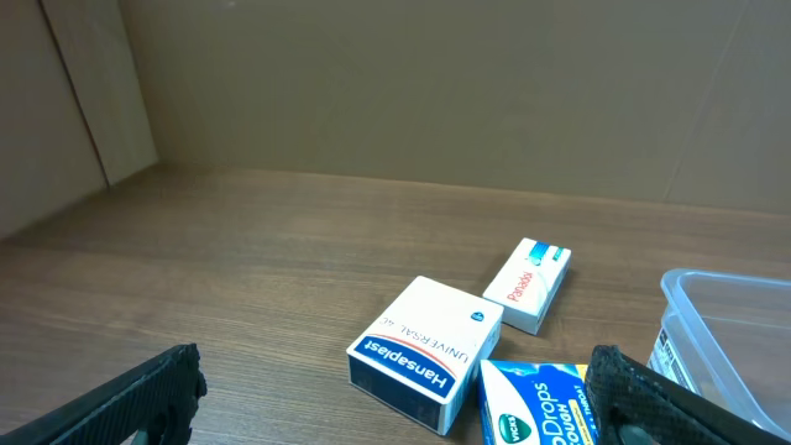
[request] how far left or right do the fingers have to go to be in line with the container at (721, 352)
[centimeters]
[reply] right: 15.7 centimeters
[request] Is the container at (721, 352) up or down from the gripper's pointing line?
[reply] down
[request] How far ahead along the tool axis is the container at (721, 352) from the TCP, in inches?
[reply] 2.9 inches
